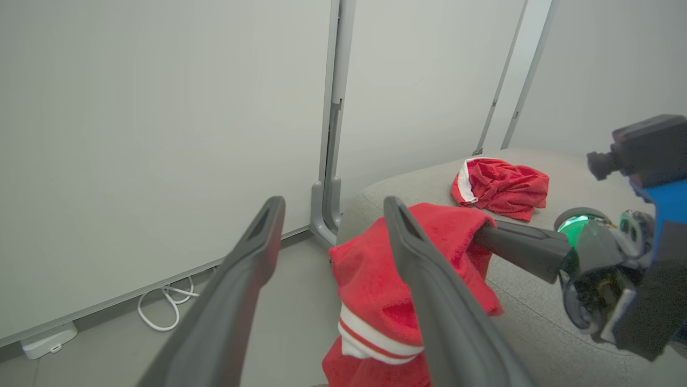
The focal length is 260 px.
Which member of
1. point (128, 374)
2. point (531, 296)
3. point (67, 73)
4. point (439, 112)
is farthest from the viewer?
point (439, 112)

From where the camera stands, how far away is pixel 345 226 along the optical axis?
2.099ft

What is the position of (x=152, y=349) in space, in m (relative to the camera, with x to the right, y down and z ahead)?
(-0.425, 0.368, 0.564)

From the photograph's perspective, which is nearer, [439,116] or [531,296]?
[531,296]

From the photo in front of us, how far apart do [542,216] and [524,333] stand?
10.41 inches

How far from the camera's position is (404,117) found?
100.8 centimetres

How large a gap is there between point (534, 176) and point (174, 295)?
904 millimetres

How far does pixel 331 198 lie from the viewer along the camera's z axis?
92.3 centimetres

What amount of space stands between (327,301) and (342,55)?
0.69 metres

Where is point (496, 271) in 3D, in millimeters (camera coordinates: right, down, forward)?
(237, 133, 398)

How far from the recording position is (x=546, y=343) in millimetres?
328

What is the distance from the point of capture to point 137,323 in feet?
2.02

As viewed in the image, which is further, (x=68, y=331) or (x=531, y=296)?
(x=68, y=331)

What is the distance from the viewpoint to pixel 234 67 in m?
0.57

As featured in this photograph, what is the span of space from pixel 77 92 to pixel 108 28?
120 millimetres

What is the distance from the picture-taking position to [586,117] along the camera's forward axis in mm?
1141

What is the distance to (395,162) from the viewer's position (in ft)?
3.59
